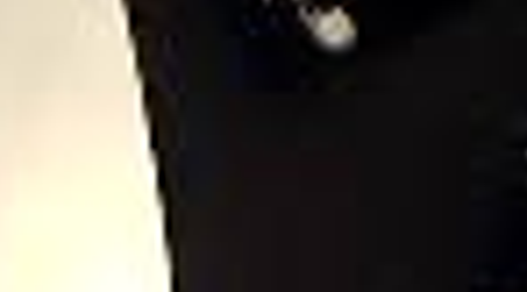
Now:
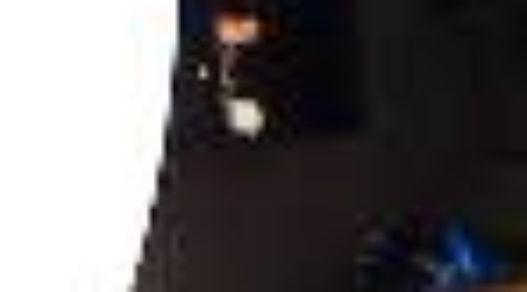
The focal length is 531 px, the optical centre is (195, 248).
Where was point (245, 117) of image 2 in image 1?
[336, 30]
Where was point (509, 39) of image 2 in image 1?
out of view
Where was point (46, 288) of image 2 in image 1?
out of view
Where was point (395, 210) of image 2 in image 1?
out of view
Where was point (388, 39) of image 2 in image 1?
out of view
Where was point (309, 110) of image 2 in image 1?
out of view
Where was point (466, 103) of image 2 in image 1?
out of view
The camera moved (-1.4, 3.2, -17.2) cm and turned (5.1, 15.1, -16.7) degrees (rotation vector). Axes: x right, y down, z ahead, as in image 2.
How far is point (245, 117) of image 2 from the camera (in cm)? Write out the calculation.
Match in image 1: (336, 30)
Lens distortion: too large to triangulate
Estimated depth ≈ 92.1 cm
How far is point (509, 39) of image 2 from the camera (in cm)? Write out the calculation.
Match in image 1: out of view, so can't triangulate
Estimated depth ≈ 150.6 cm
